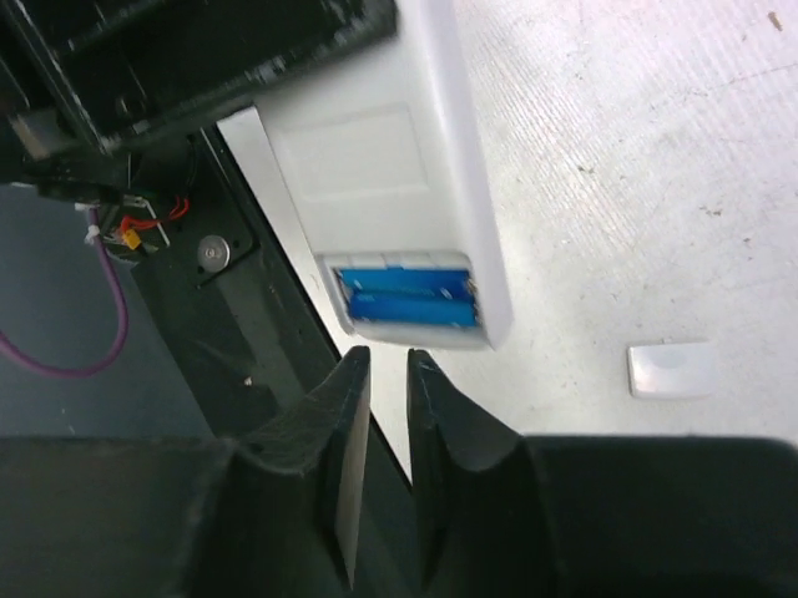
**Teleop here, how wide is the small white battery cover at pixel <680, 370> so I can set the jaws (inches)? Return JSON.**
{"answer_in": 1.4}

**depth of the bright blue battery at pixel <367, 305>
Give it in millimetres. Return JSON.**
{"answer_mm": 142}

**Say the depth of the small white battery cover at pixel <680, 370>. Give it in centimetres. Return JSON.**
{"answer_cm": 30.8}

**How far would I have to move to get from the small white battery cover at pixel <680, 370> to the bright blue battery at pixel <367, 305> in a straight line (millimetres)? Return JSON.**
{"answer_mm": 255}

